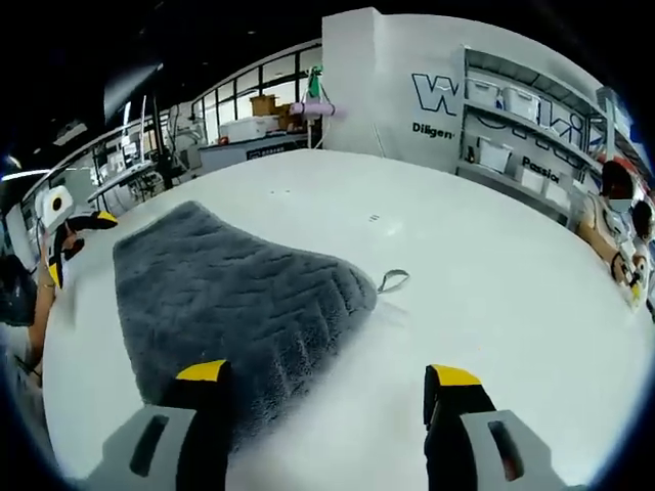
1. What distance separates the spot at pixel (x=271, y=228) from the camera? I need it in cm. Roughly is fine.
30 cm, roughly.
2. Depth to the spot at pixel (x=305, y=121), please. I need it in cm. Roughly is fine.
The depth is 211 cm.
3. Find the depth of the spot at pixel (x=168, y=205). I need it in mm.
It's about 438 mm away.
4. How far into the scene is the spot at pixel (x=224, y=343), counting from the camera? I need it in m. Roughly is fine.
0.12 m or so.
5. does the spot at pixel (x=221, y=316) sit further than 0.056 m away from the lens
yes
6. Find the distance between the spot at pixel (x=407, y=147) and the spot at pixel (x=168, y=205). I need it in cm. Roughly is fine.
The distance is about 238 cm.
